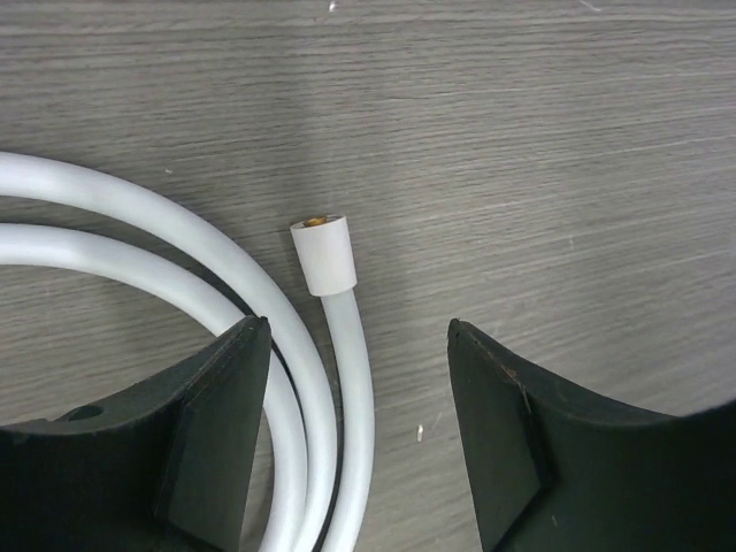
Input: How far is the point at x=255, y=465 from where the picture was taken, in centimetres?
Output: 19.6 centimetres
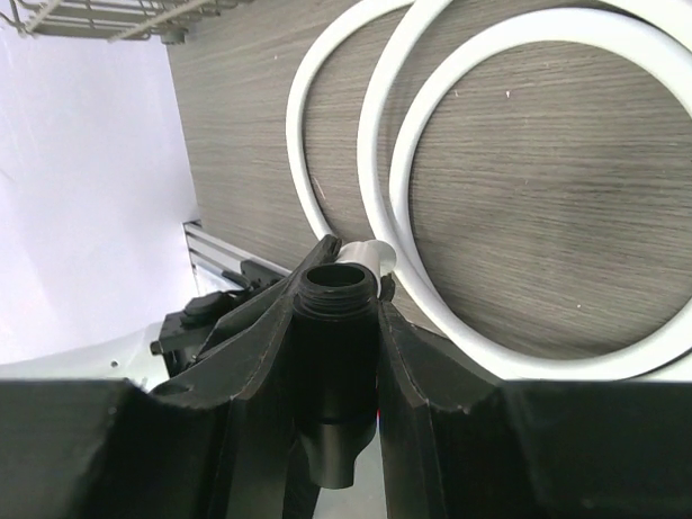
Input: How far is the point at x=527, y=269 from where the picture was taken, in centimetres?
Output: 26.3 centimetres
